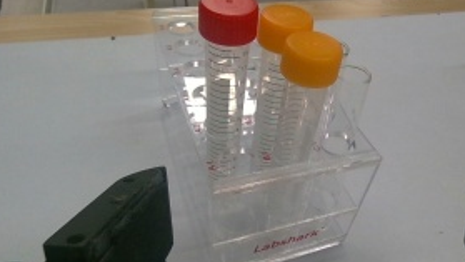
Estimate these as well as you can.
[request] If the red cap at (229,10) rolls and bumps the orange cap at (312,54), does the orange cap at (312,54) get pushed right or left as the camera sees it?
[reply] Right
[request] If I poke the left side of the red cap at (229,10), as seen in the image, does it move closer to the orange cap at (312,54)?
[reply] Yes
